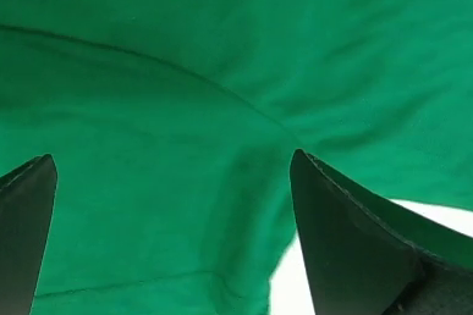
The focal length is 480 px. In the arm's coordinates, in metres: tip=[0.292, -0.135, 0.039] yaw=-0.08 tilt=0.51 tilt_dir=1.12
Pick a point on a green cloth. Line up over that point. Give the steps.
Green cloth: pixel (161, 1)
Spot straight below the gripper: (154, 128)
Offset right in the picture ≈ 0.003 m
Offset up in the picture ≈ 0.046 m
Picture right, in the arm's axes = (cos(yaw), sin(yaw)) = (cos(-0.08), sin(-0.08)) = (0.997, -0.080)
Picture up, in the arm's axes = (-sin(yaw), cos(yaw)) = (0.080, 0.997)
Move = offset right × picture right + offset up × picture up = 0.003 × (0.997, -0.080) + 0.046 × (0.080, 0.997) = (0.007, 0.046) m
Goal = tip + move = (0.292, -0.135) + (0.007, 0.046) = (0.299, -0.089) m
Length of the move = √(0.007² + 0.046²) = 0.047 m
Lined up to begin with (within 0.02 m)? 0.047 ≥ 0.02, so no
